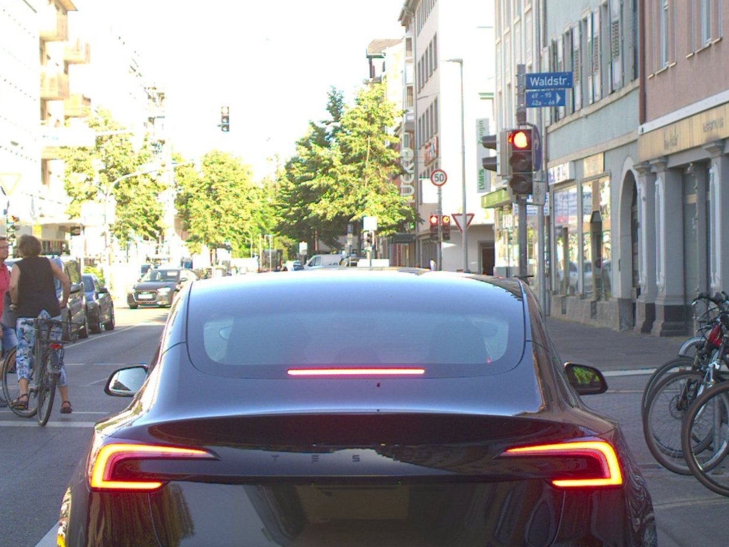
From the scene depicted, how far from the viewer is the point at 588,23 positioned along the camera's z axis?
166 feet

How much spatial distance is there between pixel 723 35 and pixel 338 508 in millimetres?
29531

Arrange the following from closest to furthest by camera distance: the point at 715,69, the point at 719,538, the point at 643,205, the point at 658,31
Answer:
the point at 719,538, the point at 715,69, the point at 658,31, the point at 643,205

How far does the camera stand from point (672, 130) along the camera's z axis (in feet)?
125

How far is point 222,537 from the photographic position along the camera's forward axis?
5879 mm

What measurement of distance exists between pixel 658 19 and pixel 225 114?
26.2m

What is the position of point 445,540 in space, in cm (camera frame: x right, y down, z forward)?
(22, 73, 572)

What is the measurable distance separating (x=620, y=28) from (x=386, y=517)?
132 feet

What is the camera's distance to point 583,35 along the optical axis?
51.1 meters

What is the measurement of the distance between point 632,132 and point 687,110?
6.44 meters

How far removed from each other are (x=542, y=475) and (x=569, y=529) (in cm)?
19

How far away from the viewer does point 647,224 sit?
43028 millimetres

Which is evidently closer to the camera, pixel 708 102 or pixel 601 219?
pixel 708 102

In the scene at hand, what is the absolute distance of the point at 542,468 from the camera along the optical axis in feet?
19.2

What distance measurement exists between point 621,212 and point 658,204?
31.3 feet

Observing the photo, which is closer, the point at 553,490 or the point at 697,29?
the point at 553,490

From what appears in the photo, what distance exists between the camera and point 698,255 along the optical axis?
1467 inches

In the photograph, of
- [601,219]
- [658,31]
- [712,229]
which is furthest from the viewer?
[601,219]

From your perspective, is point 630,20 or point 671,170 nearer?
point 671,170

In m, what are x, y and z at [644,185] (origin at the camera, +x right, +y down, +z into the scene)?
(5.75, -1.81, 42.59)

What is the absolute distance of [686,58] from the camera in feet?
125

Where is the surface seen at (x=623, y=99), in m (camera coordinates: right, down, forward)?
(5.58, -3.72, 44.70)

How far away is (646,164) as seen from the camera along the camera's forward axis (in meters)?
42.0
